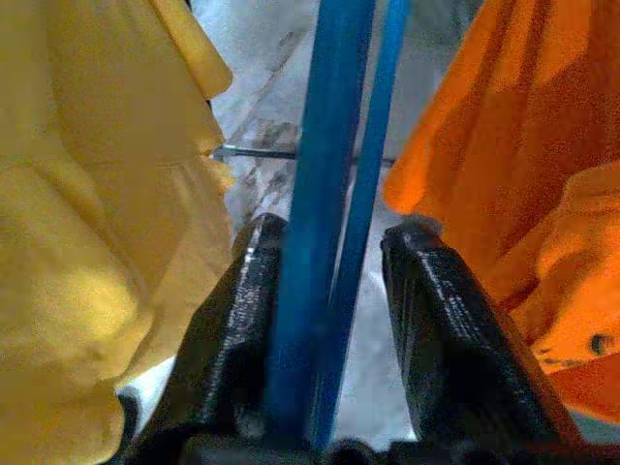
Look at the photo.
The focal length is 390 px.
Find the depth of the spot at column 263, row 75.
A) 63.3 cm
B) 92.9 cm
B
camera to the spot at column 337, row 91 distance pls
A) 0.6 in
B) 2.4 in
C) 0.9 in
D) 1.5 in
B
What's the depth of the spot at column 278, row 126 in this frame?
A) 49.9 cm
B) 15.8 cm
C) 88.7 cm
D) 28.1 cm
C
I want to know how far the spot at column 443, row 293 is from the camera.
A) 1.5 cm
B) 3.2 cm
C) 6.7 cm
C
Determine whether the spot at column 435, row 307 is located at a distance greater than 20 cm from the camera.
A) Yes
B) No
B
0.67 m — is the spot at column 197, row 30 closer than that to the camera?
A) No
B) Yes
B
